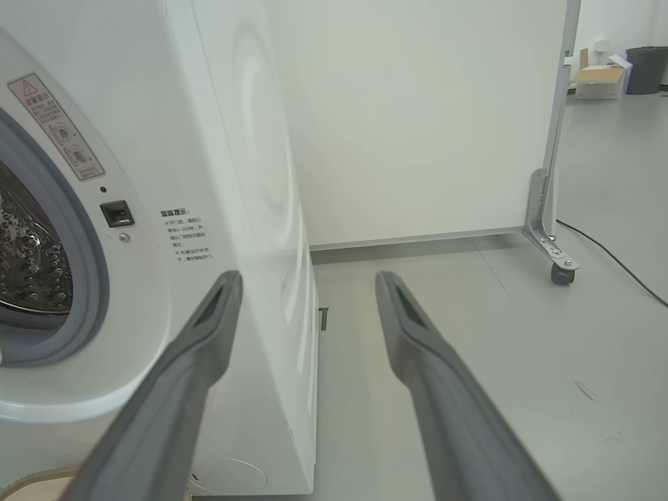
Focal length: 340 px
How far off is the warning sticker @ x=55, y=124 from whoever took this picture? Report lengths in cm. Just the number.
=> 19.9
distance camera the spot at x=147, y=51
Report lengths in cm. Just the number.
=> 17.4
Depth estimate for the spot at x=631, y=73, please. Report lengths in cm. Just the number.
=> 225.8
